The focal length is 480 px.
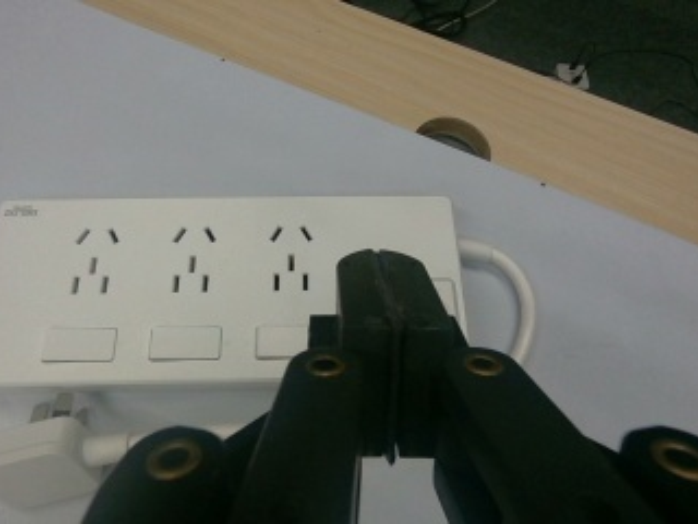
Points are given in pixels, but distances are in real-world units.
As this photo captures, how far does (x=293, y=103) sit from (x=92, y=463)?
205 mm

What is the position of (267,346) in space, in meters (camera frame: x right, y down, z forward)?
(-0.034, 0.035, 0.197)

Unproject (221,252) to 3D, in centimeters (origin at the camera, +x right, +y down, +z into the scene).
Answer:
(-5.8, -0.4, 21.2)

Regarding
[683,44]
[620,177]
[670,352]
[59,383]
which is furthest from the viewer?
[683,44]

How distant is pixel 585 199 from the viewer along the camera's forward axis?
0.259 m

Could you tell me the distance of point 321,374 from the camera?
71mm

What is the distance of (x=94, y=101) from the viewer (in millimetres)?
268

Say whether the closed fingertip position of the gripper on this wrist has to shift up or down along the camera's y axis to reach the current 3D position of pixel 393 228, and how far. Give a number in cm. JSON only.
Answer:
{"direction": "up", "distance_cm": 2.2}

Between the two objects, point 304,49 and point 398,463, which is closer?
point 398,463

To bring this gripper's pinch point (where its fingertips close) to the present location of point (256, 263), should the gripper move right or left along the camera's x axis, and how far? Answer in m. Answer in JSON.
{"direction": "left", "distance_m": 0.047}

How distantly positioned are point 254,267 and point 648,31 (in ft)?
4.153

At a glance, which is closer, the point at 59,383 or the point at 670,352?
the point at 59,383

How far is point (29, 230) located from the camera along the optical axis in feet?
0.694

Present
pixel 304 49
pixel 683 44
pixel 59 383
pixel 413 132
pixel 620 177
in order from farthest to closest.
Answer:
pixel 683 44, pixel 304 49, pixel 620 177, pixel 413 132, pixel 59 383

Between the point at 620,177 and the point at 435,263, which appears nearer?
the point at 435,263

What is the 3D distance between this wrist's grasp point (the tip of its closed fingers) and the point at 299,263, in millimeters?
104

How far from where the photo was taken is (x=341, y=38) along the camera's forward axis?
321 mm

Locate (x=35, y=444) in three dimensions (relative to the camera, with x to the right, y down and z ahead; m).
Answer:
(-0.115, 0.067, 0.170)

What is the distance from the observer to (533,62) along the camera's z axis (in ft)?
3.443

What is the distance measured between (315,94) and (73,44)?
0.154 m

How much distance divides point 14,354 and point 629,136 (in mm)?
354

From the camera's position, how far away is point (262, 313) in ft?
0.666

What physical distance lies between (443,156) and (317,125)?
7.3cm

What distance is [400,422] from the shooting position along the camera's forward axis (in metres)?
0.080

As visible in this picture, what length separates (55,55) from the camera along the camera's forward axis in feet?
0.917

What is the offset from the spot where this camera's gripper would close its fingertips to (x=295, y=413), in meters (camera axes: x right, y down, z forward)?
(-0.013, 0.014, -0.049)

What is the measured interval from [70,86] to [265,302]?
0.188 metres
